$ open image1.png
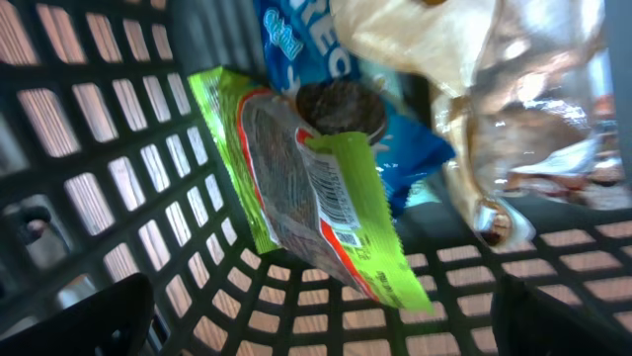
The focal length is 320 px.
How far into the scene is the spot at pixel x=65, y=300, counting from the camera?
Along the camera's viewing axis, the spot at pixel x=65, y=300 is 11.7 cm out.
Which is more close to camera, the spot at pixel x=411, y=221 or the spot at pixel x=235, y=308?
Of the spot at pixel x=411, y=221 and the spot at pixel x=235, y=308, the shallower in depth is the spot at pixel x=235, y=308.
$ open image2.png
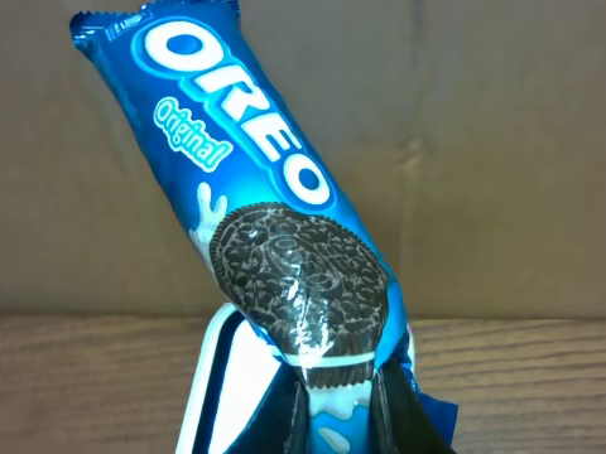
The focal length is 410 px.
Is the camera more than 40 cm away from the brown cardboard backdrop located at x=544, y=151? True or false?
False.
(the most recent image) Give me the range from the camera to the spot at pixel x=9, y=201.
As far as I can tell, the spot at pixel x=9, y=201 is 24.5 cm from the camera.
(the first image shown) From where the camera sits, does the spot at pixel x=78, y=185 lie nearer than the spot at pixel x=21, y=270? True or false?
False.
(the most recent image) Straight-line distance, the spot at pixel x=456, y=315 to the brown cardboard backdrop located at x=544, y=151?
Straight-line distance, the spot at pixel x=456, y=315 to the brown cardboard backdrop located at x=544, y=151: 12.4 cm.
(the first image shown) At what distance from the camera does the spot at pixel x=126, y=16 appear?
The spot at pixel x=126, y=16 lies at roughly 16.8 cm from the camera.
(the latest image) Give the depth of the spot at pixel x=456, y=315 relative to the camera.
The camera depth at the spot at pixel x=456, y=315 is 26.9 cm.
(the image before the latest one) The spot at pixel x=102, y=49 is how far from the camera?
Relative to the camera, the spot at pixel x=102, y=49 sits at a depth of 15.0 cm.
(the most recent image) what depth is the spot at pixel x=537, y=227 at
The camera is separated from the spot at pixel x=537, y=227 by 22.8 cm.
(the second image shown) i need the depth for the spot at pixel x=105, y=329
The image puts the spot at pixel x=105, y=329 at a depth of 29.3 cm.
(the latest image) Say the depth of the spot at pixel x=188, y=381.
The estimated depth of the spot at pixel x=188, y=381 from the camera is 25.7 cm.
